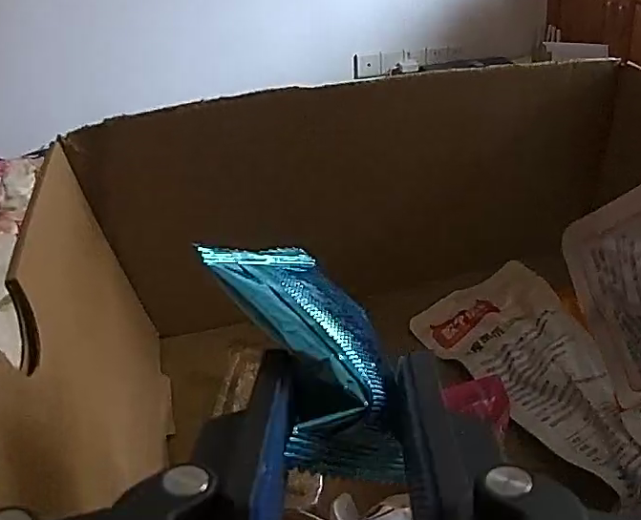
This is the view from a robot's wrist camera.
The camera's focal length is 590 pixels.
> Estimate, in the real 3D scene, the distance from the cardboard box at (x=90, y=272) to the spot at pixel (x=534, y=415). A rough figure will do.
around 191 millimeters
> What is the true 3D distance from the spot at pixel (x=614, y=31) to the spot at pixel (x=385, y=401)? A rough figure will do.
around 1873 millimeters
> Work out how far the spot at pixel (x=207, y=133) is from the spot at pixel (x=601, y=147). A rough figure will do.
around 219 millimeters
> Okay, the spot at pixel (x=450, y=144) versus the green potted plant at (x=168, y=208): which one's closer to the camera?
I'd need a view that shows the green potted plant, and this one doesn't.
